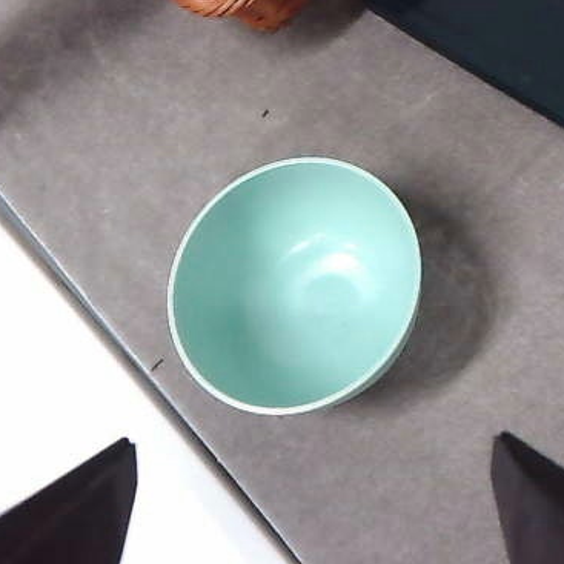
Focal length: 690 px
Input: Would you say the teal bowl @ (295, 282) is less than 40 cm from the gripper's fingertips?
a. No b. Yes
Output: b
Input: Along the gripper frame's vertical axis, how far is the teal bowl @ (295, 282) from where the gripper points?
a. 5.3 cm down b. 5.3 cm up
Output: a
